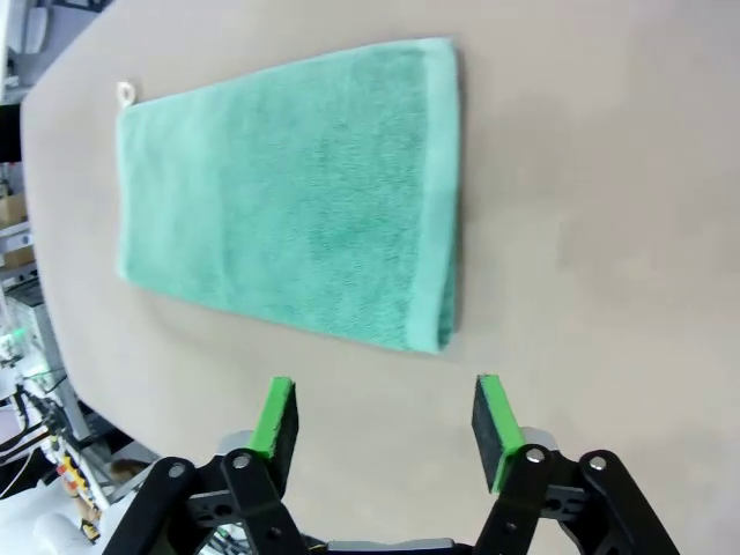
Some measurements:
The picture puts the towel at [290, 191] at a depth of 26.9 cm.
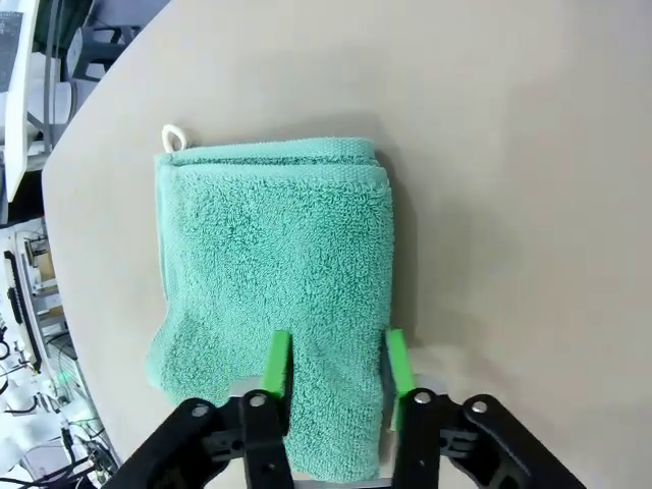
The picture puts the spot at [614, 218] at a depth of 10.3 cm.
